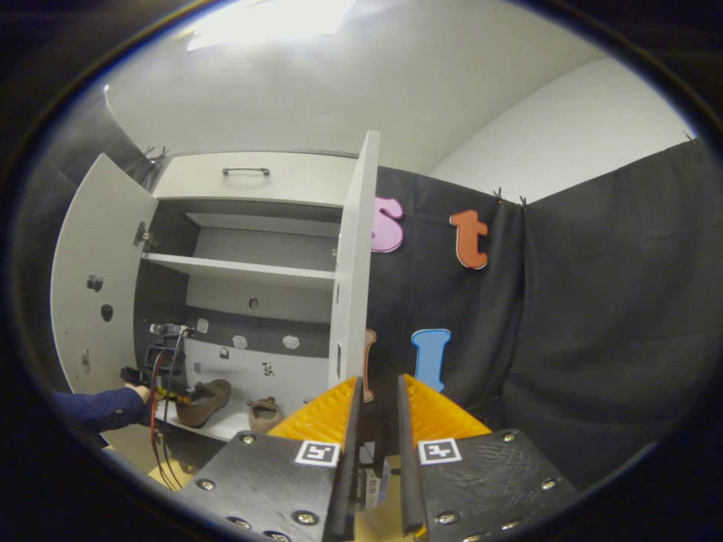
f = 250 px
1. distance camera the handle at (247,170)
44.8 cm
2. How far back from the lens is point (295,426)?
8.5 cm
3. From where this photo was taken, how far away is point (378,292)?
76.3 cm
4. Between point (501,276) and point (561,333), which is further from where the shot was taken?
point (501,276)
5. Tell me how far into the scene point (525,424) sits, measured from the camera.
55.3 cm
